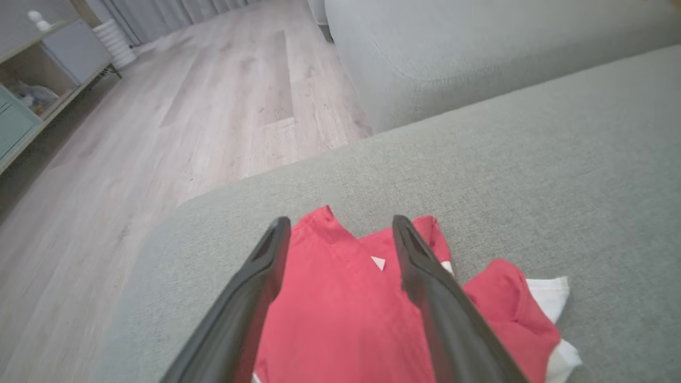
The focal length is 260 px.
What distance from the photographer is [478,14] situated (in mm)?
474

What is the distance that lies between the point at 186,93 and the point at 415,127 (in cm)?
165.8

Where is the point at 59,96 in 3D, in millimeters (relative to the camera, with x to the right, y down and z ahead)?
(-1903, -723, 1645)

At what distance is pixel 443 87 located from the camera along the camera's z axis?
1.416ft

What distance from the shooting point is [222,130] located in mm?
1146

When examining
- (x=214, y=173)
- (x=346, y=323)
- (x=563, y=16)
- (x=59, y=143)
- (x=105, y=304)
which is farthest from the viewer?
(x=59, y=143)

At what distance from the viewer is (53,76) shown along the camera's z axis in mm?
1584

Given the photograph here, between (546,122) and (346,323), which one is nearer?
(346,323)

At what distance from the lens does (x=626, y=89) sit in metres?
0.257

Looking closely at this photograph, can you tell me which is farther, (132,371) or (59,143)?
(59,143)

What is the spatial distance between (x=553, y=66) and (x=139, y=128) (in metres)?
1.740

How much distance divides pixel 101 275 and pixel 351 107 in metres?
1.023

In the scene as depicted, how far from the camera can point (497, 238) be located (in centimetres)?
19.0

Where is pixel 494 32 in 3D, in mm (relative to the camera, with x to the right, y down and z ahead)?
(265, -296, 438)

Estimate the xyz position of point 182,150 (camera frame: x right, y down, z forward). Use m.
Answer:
(-0.690, -0.232, 1.122)

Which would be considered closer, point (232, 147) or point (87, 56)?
point (232, 147)

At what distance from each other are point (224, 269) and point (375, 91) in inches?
18.83

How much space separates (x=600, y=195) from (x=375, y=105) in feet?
1.537

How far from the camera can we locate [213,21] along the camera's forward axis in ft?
8.392

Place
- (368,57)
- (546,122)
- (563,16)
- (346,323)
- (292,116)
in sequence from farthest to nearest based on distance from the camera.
1. (292,116)
2. (368,57)
3. (563,16)
4. (546,122)
5. (346,323)

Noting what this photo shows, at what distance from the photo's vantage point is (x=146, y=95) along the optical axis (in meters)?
1.666

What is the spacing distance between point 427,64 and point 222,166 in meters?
0.807

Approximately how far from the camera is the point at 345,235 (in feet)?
0.553
